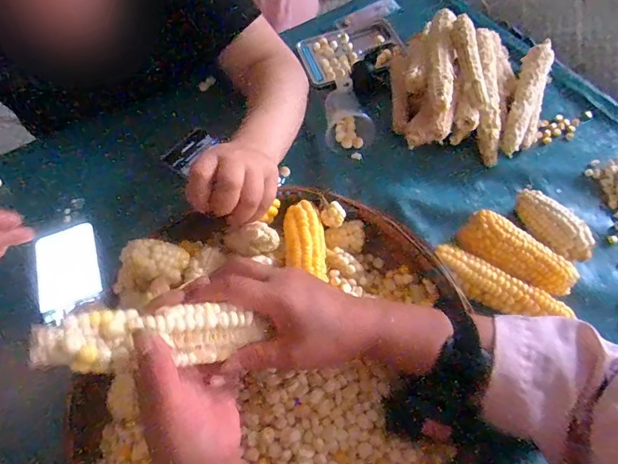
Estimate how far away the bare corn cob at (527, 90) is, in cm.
55.0
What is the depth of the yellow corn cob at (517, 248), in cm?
44.9
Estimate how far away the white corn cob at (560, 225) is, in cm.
46.6
